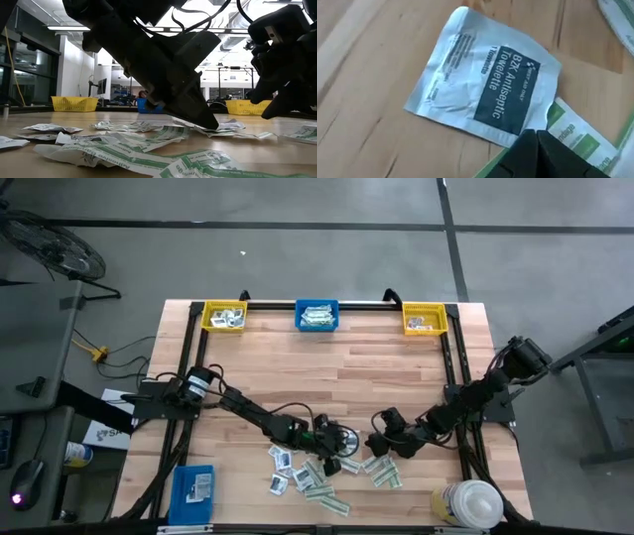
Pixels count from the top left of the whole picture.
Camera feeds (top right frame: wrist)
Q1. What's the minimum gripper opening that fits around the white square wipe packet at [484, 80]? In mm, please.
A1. About 54 millimetres.

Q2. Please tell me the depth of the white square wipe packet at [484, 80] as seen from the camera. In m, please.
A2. It's roughly 0.113 metres from the lens.

